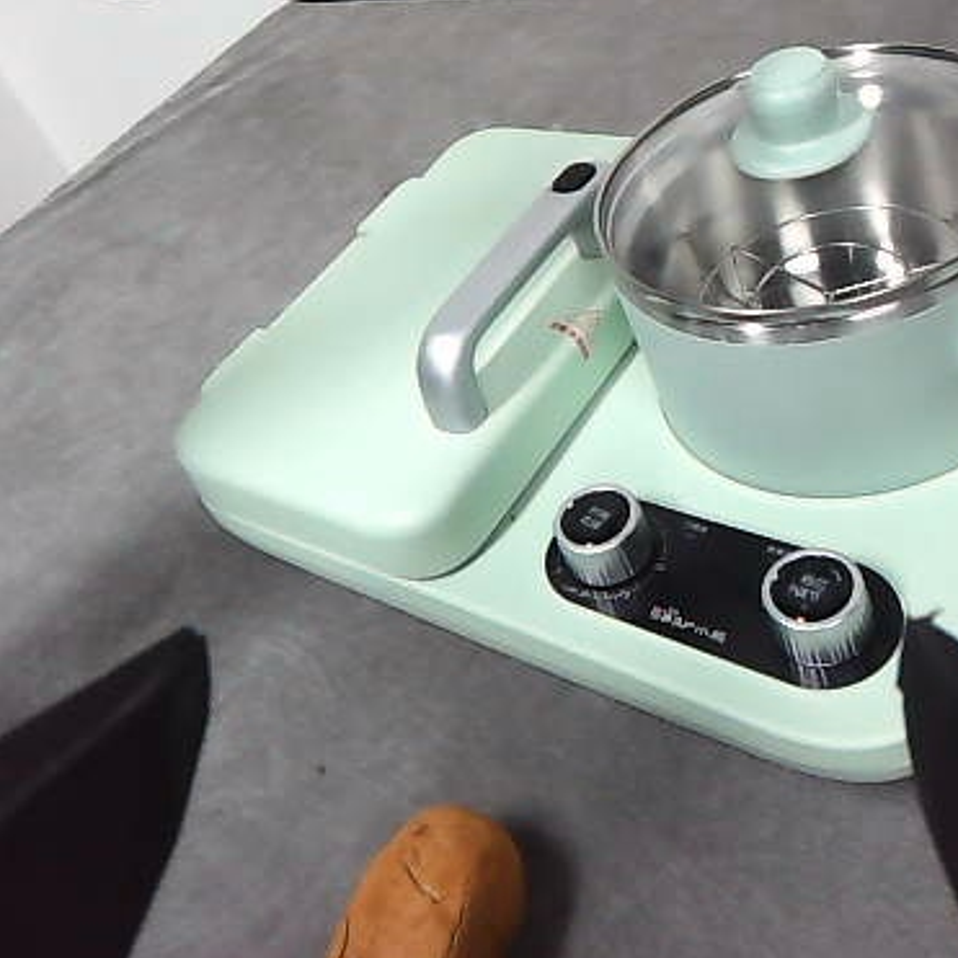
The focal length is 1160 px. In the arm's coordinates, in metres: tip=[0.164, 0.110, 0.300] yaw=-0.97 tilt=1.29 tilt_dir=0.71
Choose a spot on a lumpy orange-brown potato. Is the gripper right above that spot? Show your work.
Lumpy orange-brown potato: at (424, 920)
Going straight down, the gripper lands: below the image
Gap right in the image ≈ -0.124 m
Gap up in the image ≈ 0.103 m
Image right, in the arm's axes = (cos(yaw), sin(yaw)) = (cos(-0.97), sin(-0.97)) = (0.565, -0.825)
Image up, in the arm's axes = (-sin(yaw), cos(yaw)) = (0.825, 0.565)
Move = gap right · image right + gap up · image up = -0.124 · (0.565, -0.825) + 0.103 · (0.825, 0.565) = (0.015, 0.160) m
Goal = tip + move = (0.164, 0.110) + (0.015, 0.160) = (0.179, 0.270) m
Distance to move = √(0.015² + 0.160²) = 0.161 m
Lined up (within 0.02 m)? 0.161 ≥ 0.02, so no
